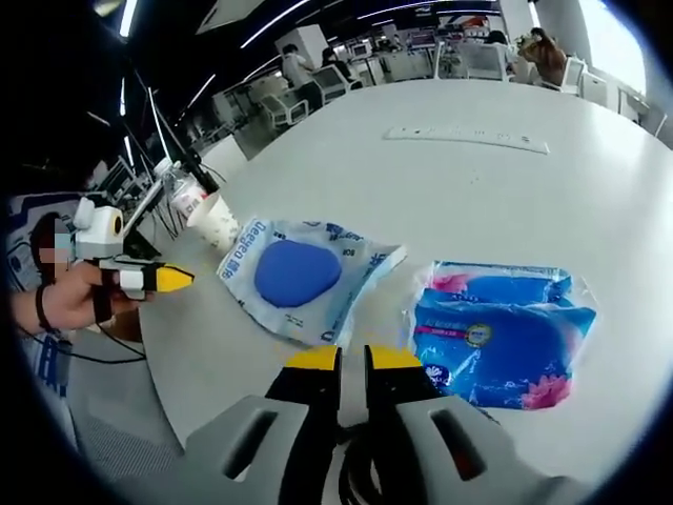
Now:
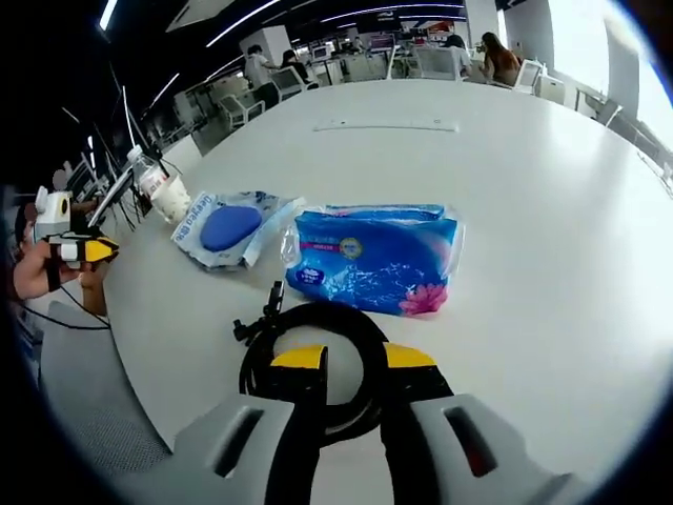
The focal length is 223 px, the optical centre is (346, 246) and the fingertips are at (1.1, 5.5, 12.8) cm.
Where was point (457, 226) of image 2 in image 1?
[596, 317]
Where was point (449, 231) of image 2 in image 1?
[585, 321]
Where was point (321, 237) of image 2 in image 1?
[444, 322]
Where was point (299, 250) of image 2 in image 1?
[413, 336]
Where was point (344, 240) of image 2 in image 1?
[473, 327]
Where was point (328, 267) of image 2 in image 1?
[451, 359]
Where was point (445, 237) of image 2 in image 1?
[578, 325]
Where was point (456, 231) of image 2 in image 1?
[593, 323]
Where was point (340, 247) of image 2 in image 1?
[465, 334]
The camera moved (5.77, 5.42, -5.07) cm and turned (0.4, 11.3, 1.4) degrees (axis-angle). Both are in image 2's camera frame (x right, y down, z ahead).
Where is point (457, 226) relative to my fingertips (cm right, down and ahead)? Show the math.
In image 1: (596, 317)
Lens distortion: too large to triangulate
Estimated depth: about 14.3 cm
Right of the camera: about 7.9 cm
Down from the camera: about -1.4 cm
From the fingertips = (right, down, depth) - fingertips = (7.9, -1.4, 14.3) - (1.1, 5.5, 12.8) = (6.8, -6.9, 1.5) cm
Would closing now pinch that exact spot? no
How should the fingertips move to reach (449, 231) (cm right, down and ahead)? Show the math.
In image 1: (585, 321)
Lens distortion: too large to triangulate
Estimated depth: about 14.7 cm
Right of the camera: about 7.4 cm
Down from the camera: about -1.0 cm
From the fingertips = (right, down, depth) - fingertips = (7.4, -1.0, 14.7) - (1.1, 5.5, 12.8) = (6.3, -6.5, 1.9) cm
Would closing now pinch that exact spot? no
